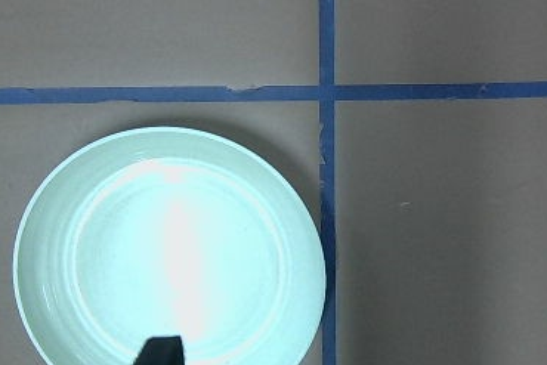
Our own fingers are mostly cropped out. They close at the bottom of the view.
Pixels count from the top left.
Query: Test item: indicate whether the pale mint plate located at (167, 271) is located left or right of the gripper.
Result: Relative to my fingers, the pale mint plate located at (167, 271) is on my left.
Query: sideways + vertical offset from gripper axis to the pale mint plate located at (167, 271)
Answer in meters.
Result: The alignment correction needed for the pale mint plate located at (167, 271) in the gripper frame is 0.133 m left and 0.078 m down.
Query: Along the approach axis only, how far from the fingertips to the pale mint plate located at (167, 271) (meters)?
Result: The remaining forward travel before the fingers are even with the pale mint plate located at (167, 271) is 0.286 m.
